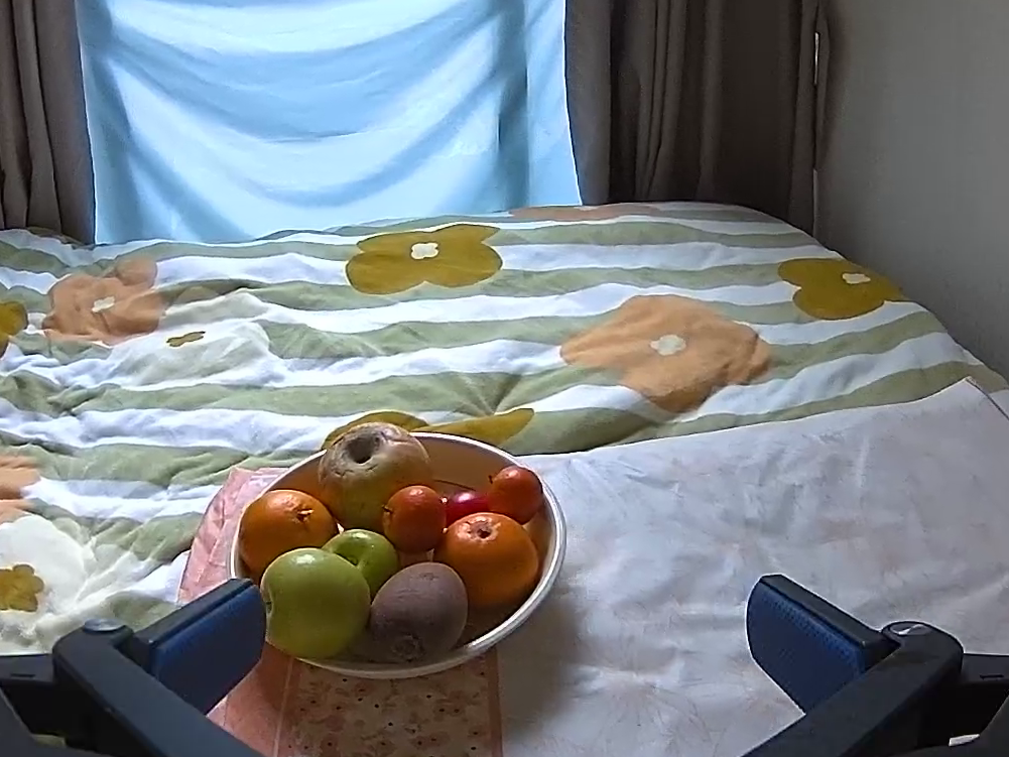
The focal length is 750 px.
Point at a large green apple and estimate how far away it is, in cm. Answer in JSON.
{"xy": [316, 594], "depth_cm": 34.0}
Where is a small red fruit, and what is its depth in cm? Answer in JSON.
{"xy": [517, 489], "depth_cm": 44.6}
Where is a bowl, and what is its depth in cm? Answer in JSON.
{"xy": [461, 462], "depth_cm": 50.5}
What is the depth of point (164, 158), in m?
1.532
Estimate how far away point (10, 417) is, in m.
0.933
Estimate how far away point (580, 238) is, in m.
1.316
